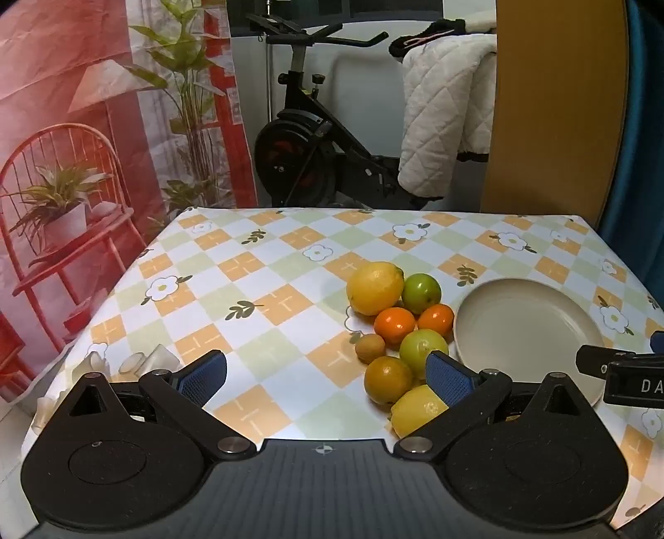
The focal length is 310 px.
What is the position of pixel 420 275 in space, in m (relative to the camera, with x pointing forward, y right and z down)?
(0.336, 0.105, -0.006)

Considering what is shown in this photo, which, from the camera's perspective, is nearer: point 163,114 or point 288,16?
point 163,114

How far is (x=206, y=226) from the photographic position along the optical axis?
55.6 centimetres

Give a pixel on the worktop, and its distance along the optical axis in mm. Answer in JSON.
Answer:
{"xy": [266, 299], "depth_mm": 387}

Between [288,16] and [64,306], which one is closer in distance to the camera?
[64,306]

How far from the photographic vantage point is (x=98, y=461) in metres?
0.043

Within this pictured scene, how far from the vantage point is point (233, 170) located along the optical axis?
1081mm

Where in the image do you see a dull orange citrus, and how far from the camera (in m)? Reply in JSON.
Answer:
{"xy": [387, 379], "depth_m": 0.245}

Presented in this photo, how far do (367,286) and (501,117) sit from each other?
1.793 ft

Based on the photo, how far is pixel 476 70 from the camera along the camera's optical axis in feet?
2.005

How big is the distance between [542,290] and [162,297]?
0.514m

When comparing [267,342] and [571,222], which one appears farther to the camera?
[571,222]

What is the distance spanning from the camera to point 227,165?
1.054 meters

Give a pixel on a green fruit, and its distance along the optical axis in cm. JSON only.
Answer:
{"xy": [422, 294], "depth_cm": 32.7}

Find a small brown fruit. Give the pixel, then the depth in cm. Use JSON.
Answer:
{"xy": [370, 348], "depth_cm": 29.3}

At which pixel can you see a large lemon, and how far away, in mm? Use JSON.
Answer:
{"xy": [376, 288], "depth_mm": 320}

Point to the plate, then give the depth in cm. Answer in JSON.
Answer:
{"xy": [527, 332], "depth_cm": 30.0}

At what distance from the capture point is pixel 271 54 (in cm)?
131.1

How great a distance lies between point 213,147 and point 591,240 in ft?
3.729

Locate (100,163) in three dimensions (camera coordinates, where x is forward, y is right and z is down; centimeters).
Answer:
(66.4, -64.0, -33.5)

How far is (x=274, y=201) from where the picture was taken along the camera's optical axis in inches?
59.82

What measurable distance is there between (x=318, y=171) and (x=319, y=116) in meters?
0.239

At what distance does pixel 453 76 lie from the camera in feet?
2.072
